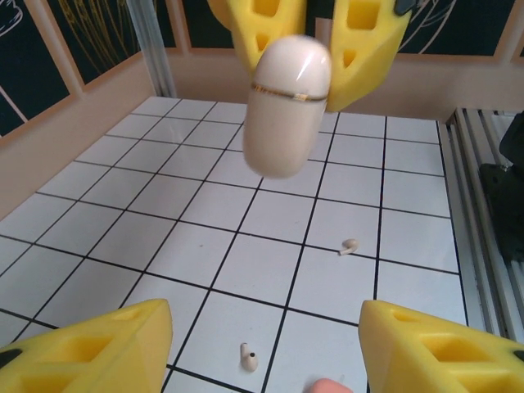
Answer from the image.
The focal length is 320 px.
1. Depth to the cream charging case, please. [centimeters] Return JSON.
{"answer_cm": 8.9}
2. I'm wondering whether the cream charging case is less wide than 5.7 cm. Return JSON.
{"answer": true}
3. Compute the real length of the cream charging case. [centimeters] Return JSON.
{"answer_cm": 4.3}
